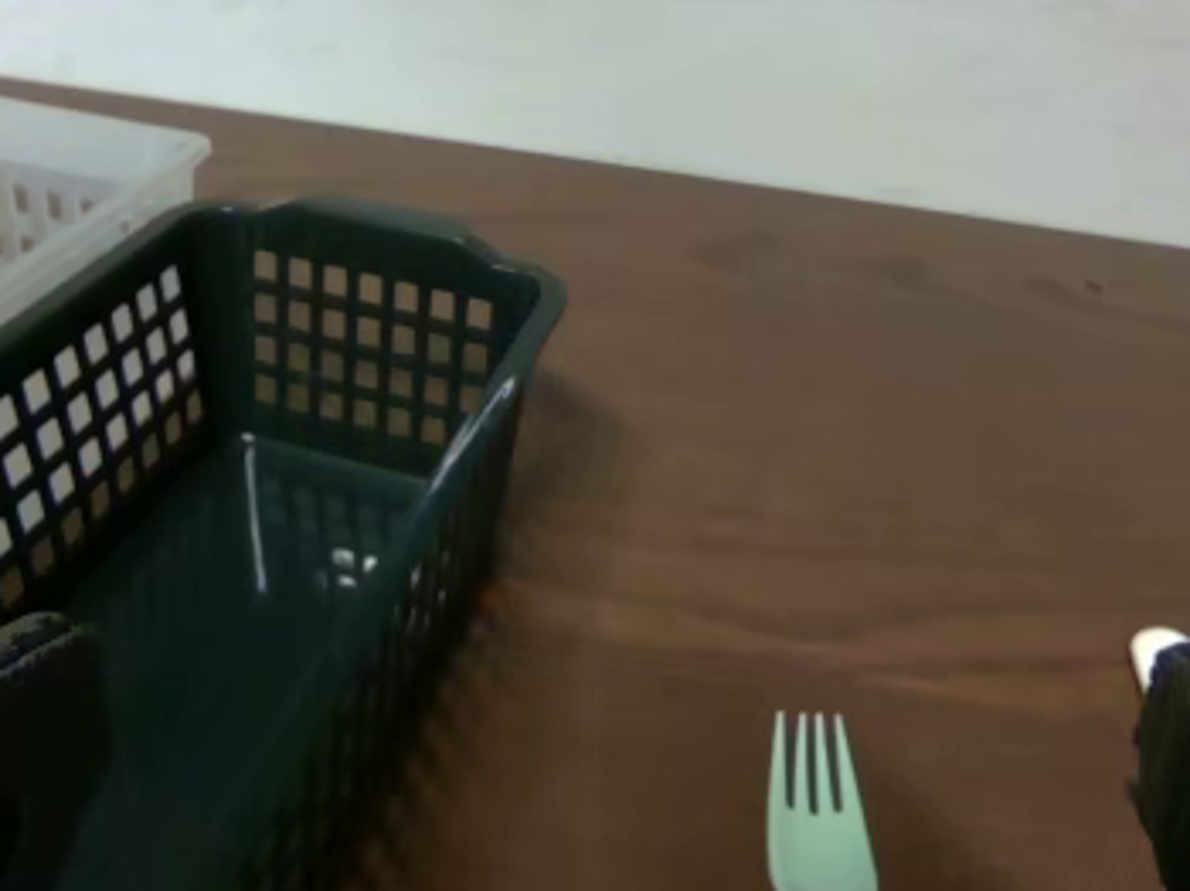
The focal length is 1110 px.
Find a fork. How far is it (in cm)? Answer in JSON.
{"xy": [821, 824], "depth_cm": 27.6}
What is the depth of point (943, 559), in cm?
36.7
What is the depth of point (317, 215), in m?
0.333
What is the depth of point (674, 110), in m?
0.579
